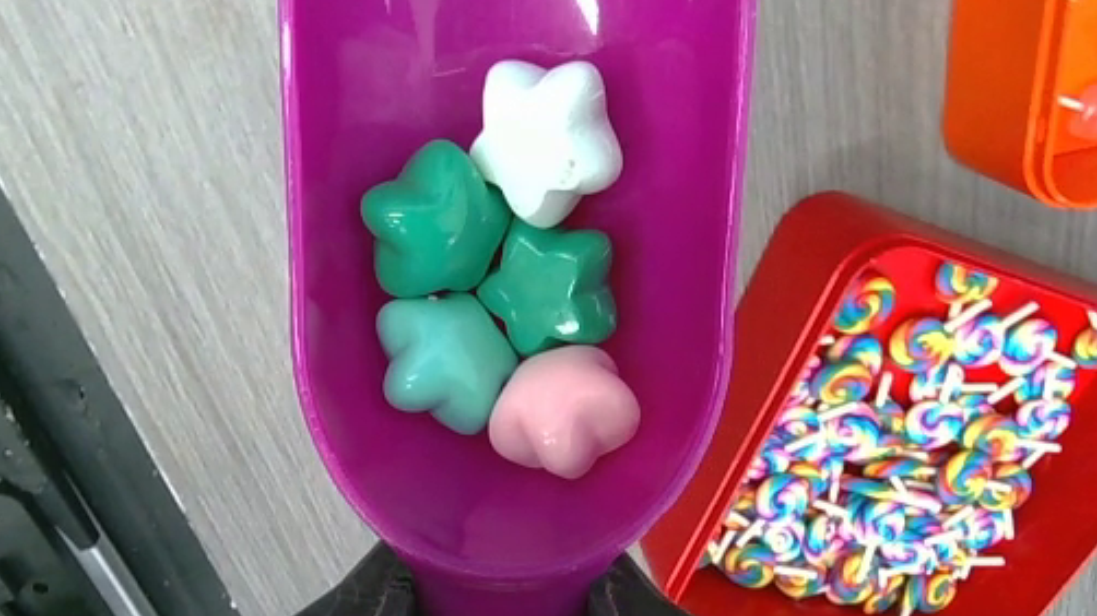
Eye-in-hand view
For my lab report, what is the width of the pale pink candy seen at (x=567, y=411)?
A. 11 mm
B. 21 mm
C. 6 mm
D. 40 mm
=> B
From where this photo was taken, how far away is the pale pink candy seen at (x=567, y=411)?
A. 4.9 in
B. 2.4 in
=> A
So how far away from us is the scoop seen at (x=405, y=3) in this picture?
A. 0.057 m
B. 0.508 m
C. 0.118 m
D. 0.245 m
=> C
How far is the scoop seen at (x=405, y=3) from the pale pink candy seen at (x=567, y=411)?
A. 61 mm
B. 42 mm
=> A
